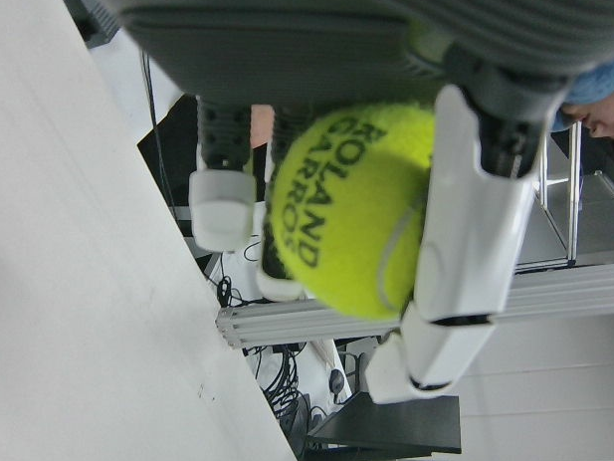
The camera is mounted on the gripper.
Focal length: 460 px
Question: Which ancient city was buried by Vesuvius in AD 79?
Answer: Pompeii was buried when Mount Vesuvius erupted in AD 79.

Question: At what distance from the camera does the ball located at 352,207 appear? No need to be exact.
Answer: 0.10 m from the camera.

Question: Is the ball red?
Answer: No, it's yellow-green.

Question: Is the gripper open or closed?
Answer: Closed around a ball

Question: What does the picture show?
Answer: A robotic hand with white-tipped fingers holds a yellow-green tennis ball beside a white surface, with cables and a person's face in the background.

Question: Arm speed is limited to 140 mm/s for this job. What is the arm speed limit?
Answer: 140 mm/s

